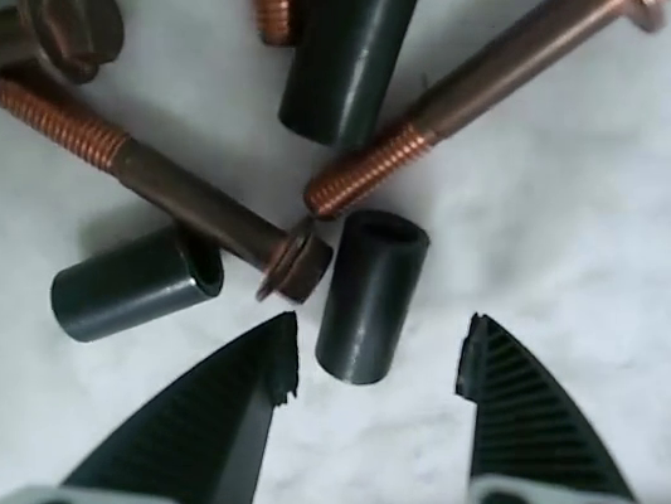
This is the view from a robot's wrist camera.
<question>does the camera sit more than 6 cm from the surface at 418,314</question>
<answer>yes</answer>
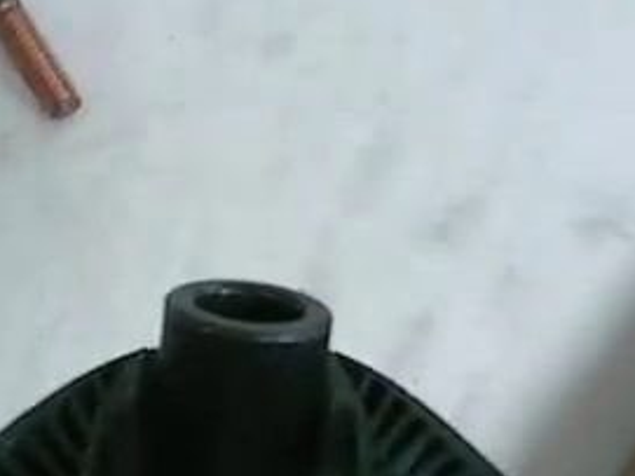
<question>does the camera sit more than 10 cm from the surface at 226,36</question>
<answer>yes</answer>
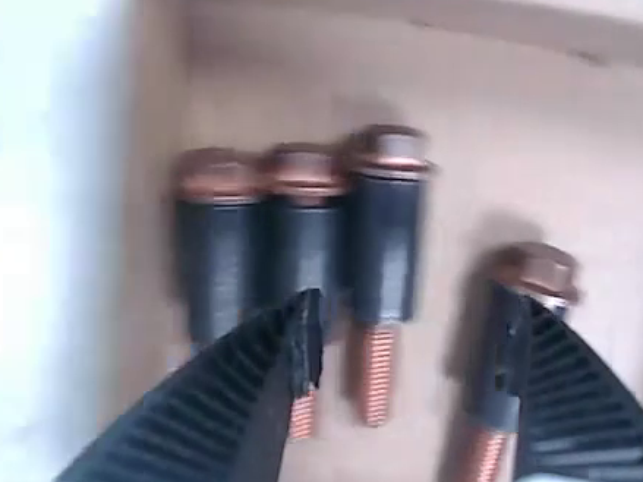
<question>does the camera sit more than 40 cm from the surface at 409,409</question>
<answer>no</answer>
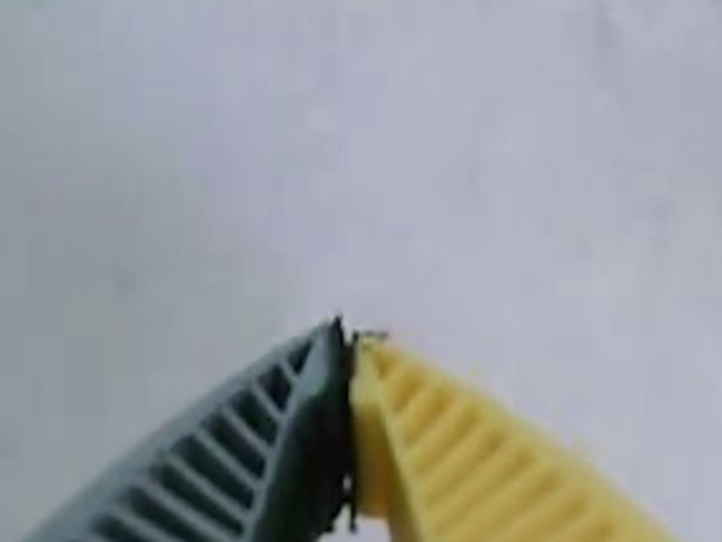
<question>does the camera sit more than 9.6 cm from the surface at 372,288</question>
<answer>yes</answer>
